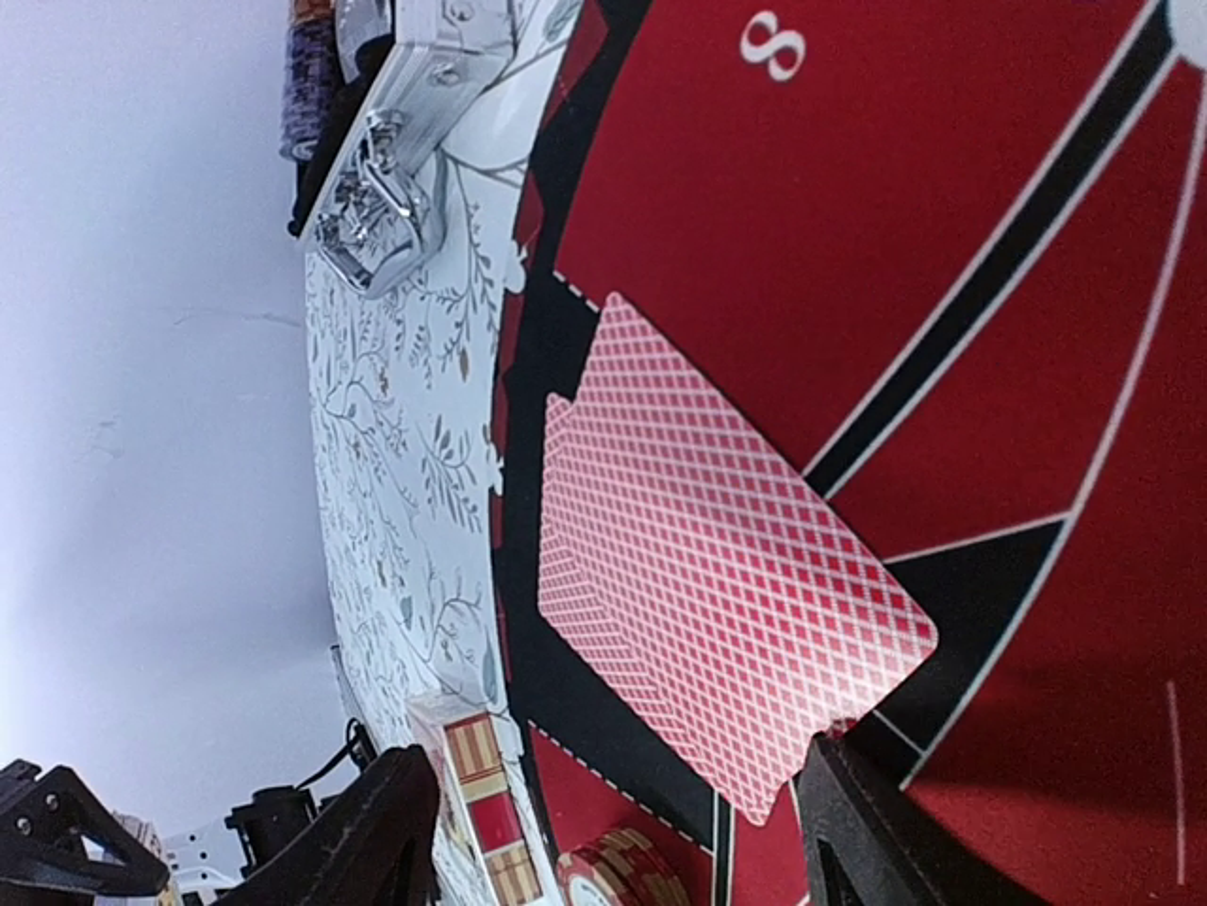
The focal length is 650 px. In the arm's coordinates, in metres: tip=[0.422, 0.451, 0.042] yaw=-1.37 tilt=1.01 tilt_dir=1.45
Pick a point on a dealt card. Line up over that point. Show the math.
Dealt card: pixel (725, 604)
Where the gripper would land: (745, 720)
Gap right in the picture: about -0.007 m
Gap up in the picture: about 0.022 m
Picture right, in the arm's axes = (cos(yaw), sin(yaw)) = (cos(-1.37), sin(-1.37)) = (0.199, -0.980)
Picture up, in the arm's axes = (-sin(yaw), cos(yaw)) = (0.980, 0.199)
Move = gap right * picture right + gap up * picture up = -0.007 * (0.199, -0.980) + 0.022 * (0.980, 0.199) = (0.020, 0.011) m
Goal = tip + move = (0.422, 0.451) + (0.020, 0.011) = (0.442, 0.462) m
Distance to move = sqrt(0.020^2 + 0.011^2) = 0.023 m
Lined up before the move (within 0.02 m)? 0.023 >= 0.02, so no
